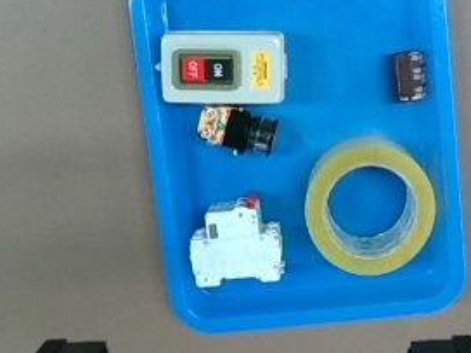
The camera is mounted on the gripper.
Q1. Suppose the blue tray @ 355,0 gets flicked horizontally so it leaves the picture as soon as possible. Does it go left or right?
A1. Right.

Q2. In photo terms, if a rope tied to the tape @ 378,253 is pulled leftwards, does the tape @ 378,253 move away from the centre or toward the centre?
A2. Toward the centre.

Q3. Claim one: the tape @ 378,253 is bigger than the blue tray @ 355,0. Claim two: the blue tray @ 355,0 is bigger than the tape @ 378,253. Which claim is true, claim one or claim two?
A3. Claim two.

